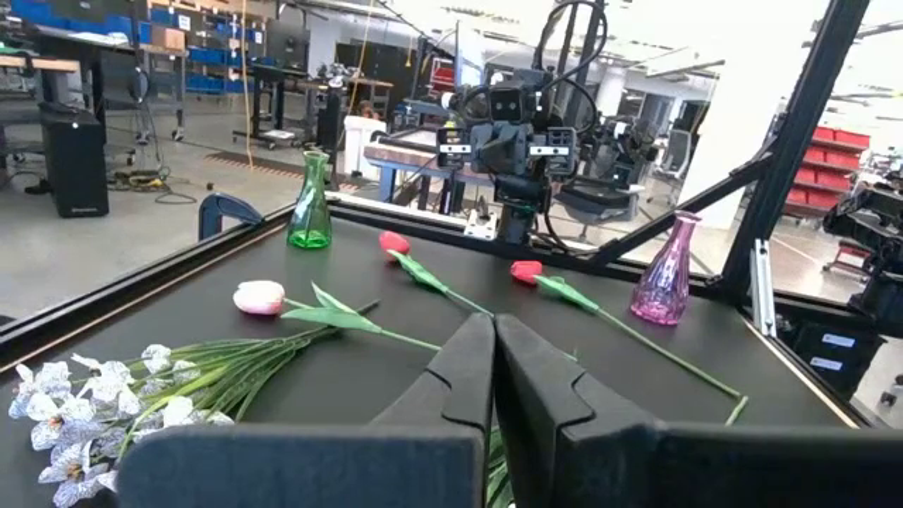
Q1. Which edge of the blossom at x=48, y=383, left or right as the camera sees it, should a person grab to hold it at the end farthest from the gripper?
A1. left

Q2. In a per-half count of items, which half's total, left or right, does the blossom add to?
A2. left

